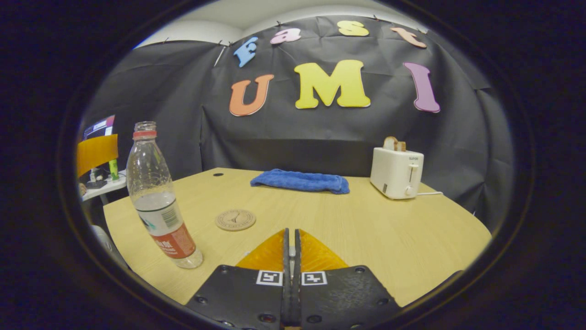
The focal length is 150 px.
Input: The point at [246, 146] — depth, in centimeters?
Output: 80.2
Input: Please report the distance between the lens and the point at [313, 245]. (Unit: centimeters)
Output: 10.7
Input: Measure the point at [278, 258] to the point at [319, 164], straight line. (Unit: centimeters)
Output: 61.0
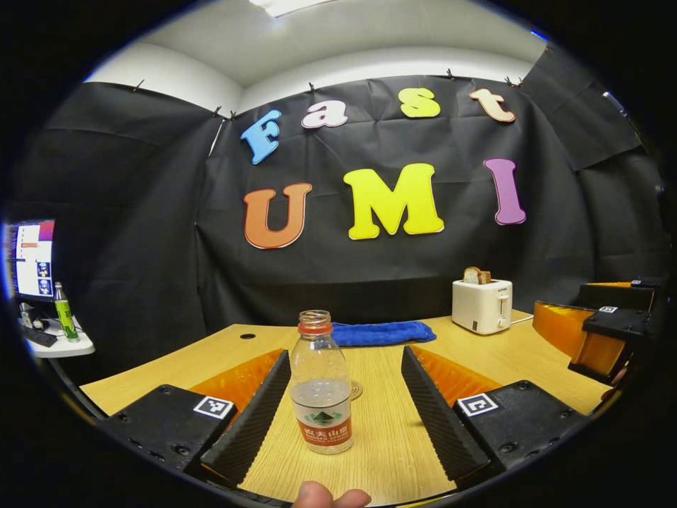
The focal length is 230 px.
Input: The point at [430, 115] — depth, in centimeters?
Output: 75.9
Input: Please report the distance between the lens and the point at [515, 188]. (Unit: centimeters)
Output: 64.4
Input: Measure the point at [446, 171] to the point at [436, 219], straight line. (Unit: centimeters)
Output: 22.8
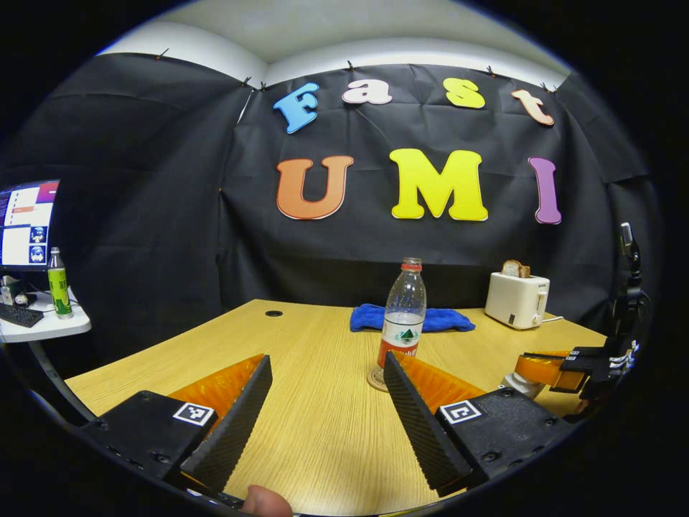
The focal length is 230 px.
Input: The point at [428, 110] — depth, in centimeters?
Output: 71.0
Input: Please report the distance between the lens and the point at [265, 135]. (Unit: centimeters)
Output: 85.4
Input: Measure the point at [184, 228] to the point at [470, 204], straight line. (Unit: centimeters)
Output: 102.8
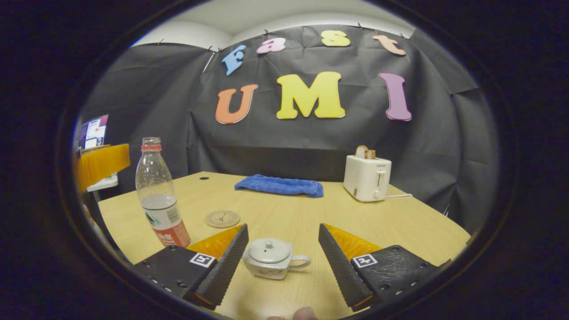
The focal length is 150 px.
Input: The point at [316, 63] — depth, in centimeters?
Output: 63.2
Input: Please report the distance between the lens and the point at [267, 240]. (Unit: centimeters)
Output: 15.3
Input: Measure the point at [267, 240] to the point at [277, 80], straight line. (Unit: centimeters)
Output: 90.2
